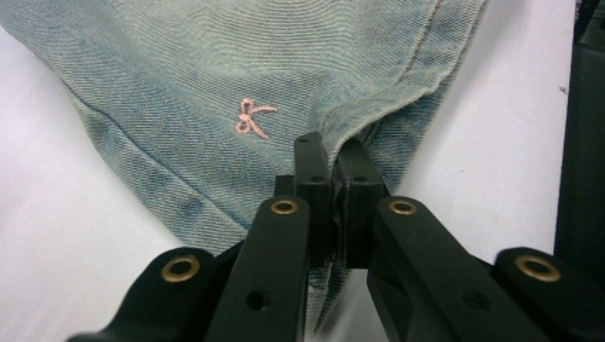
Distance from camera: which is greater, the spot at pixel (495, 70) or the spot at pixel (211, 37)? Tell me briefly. the spot at pixel (211, 37)
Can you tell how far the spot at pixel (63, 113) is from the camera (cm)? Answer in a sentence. It's roughly 15.5 cm from the lens.
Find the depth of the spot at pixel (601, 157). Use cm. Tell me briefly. Somewhere near 10.3 cm.
